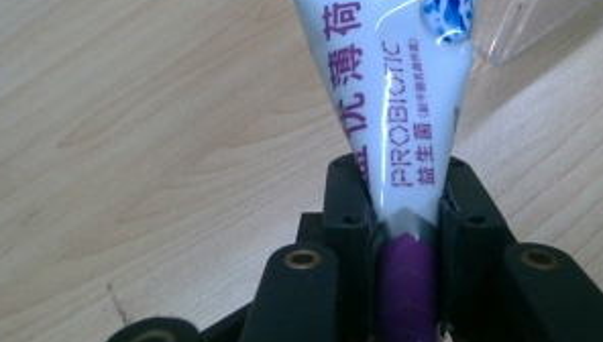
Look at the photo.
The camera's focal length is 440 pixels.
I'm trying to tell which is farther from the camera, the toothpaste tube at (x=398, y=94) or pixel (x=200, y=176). Pixel (x=200, y=176)
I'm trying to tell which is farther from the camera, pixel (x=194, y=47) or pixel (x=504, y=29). Pixel (x=194, y=47)
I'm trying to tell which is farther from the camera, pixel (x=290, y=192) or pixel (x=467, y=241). Pixel (x=290, y=192)
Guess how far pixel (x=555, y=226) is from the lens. 7.4 inches
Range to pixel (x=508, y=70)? 8.4 inches
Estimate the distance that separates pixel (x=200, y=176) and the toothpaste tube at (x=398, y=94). 6.4 inches
